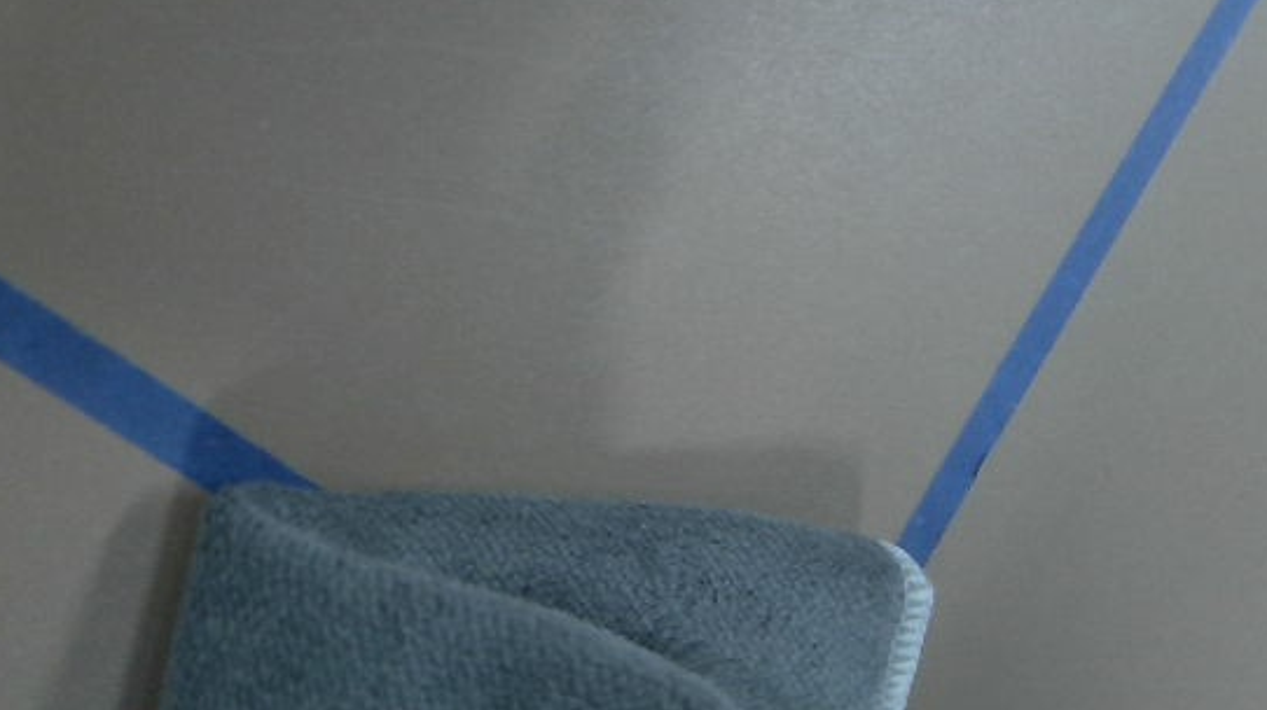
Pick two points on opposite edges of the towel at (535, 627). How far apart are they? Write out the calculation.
Actual span: about 14.0 cm
Edges: (178, 627), (924, 627)
Apparent span = 924 - 178 = 746 px
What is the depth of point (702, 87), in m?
0.22
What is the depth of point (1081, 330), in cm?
25.6
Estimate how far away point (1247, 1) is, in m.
0.27
